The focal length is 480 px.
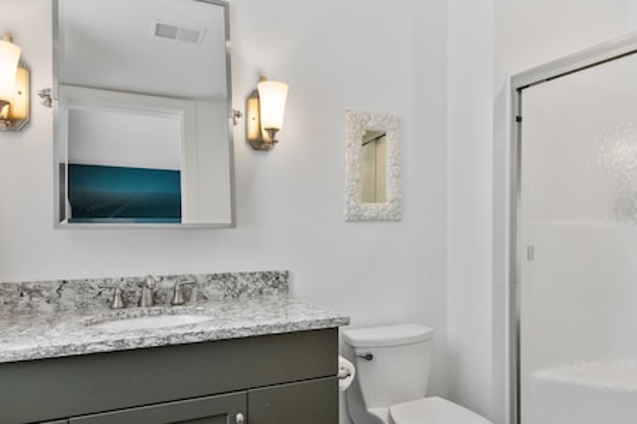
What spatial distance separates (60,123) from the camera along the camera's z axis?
1674mm

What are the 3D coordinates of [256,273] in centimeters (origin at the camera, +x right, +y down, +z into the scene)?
(-25, 26, 198)

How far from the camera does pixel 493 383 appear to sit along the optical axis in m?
2.14

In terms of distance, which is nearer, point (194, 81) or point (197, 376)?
point (197, 376)

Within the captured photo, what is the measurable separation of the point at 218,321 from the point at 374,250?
3.14 ft

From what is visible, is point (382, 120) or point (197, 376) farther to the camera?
point (382, 120)

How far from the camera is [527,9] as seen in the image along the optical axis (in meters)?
2.27

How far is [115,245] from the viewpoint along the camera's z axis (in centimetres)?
177

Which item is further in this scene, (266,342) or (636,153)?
(636,153)

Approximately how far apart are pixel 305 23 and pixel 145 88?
2.51ft

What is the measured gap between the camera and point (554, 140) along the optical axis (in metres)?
2.06

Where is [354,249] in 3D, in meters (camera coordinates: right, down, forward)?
(0.17, 0.18, 2.20)

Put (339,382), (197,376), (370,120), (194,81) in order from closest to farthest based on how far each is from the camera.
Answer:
(197,376) < (339,382) < (194,81) < (370,120)

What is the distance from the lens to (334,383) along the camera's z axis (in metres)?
1.54

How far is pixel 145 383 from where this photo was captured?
4.26 ft

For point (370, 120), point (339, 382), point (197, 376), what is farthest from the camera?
point (370, 120)

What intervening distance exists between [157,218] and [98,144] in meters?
0.33

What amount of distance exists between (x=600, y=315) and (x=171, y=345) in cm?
166

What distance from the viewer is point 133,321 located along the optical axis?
64.5 inches

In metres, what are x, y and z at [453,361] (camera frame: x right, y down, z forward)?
(0.68, 0.76, 2.37)

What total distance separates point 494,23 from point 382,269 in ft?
4.11

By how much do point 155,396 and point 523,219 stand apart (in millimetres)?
1698

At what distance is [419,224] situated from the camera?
7.77 feet
